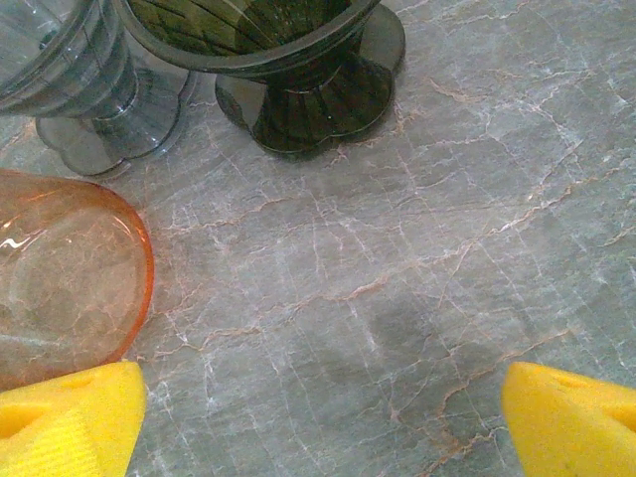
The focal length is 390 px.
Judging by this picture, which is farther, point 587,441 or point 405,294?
point 405,294

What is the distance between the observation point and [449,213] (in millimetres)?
175

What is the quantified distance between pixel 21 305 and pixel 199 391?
115 millimetres

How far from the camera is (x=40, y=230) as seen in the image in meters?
0.217

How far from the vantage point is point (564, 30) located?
0.182 metres

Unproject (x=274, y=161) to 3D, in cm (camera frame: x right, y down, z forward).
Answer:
(-2.4, -3.7, 19.8)

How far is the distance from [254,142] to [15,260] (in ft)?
0.497

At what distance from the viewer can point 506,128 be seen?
0.177 metres

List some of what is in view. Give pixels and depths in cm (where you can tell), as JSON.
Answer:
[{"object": "grey dripper", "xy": [79, 90], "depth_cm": 16.3}, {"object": "orange glass jug", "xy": [60, 277]}, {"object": "dark green dripper", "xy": [298, 69]}]

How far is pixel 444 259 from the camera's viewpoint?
0.171m

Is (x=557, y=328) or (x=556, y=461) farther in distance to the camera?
(x=557, y=328)

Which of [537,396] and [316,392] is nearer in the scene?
[537,396]

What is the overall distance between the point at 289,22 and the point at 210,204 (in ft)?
0.321

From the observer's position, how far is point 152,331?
19.1 cm

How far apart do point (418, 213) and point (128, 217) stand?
0.490 feet

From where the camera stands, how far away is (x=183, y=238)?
0.652 feet

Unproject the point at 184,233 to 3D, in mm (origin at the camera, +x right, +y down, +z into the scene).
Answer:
(-71, -1, 199)

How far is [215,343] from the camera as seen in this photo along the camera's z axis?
0.602 feet
